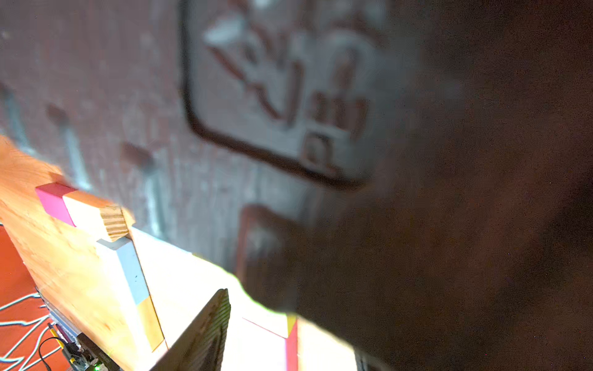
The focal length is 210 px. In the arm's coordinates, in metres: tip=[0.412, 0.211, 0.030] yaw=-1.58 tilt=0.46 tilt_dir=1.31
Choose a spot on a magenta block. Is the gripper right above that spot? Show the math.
Magenta block: pixel (50, 192)
Going straight down, the gripper lands at: (304, 276)
Gap right in the image ≈ -0.257 m
Gap up in the image ≈ 0.002 m
Image right, in the arm's axes = (cos(yaw), sin(yaw)) = (cos(-1.58), sin(-1.58)) = (-0.009, -1.000)
Image up, in the arm's axes = (-sin(yaw), cos(yaw)) = (1.000, -0.009)
Move = gap right × image right + gap up × image up = -0.257 × (-0.009, -1.000) + 0.002 × (1.000, -0.009) = (0.004, 0.257) m
Target = tip + move = (0.412, 0.211) + (0.004, 0.257) = (0.416, 0.468) m
Length of the move = √(0.004² + 0.257²) = 0.257 m
Lined up (within 0.02 m)? 0.257 ≥ 0.02, so no
